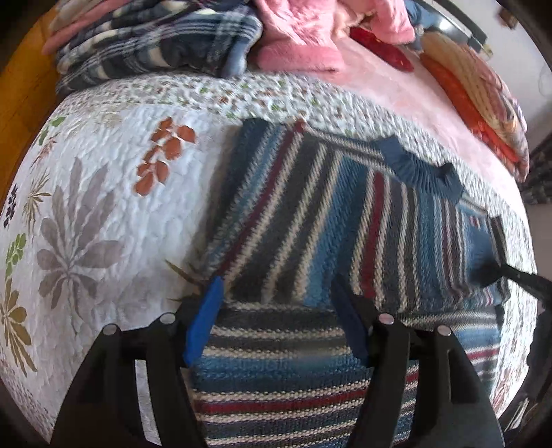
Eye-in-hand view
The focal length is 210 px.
**Question:** How far off is point (122,230) from whoever took this picture? In inches, please. Just the number.
**Answer:** 6

**Question:** Is point (356,300) further away from the camera than point (219,214)?
**Answer:** no

**Question:** Calculate the distance from point (122,230) to point (425,185). In inches, please. Just the number.
**Answer:** 14

**Question:** Camera-to-point (188,213) range? In inches, please. Just the number.
**Answer:** 7

